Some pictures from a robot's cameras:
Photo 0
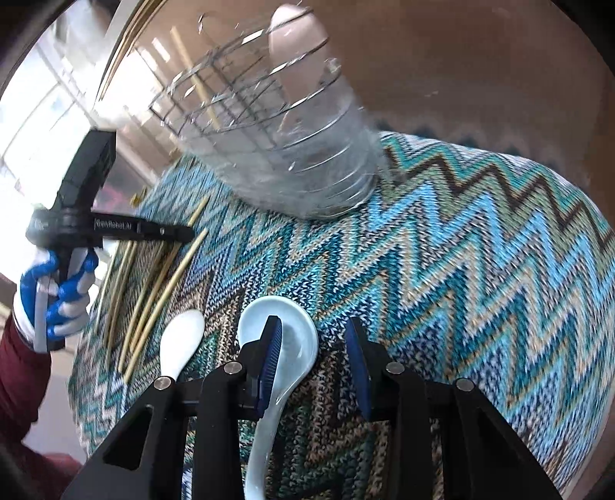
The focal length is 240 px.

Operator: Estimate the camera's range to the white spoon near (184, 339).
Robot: 166 millimetres.
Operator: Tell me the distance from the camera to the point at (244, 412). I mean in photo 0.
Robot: 61 millimetres.
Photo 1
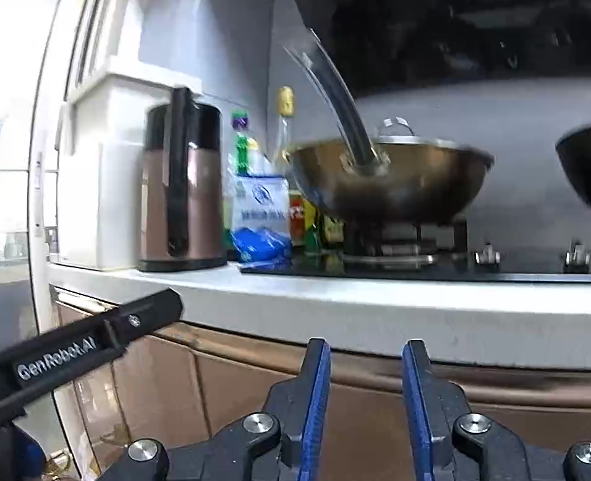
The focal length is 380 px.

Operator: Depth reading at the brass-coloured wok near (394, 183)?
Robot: 489 millimetres.
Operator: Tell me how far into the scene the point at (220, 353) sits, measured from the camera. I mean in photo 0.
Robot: 154 millimetres.
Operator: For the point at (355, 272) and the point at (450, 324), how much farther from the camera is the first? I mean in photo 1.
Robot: 192 millimetres.
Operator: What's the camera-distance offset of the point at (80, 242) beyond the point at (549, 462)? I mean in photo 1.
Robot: 574 millimetres.
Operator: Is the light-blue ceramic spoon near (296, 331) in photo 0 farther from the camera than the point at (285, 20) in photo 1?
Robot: Nope.
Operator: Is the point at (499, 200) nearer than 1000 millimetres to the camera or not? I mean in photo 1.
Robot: Yep.
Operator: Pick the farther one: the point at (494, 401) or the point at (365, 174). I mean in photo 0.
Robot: The point at (365, 174).
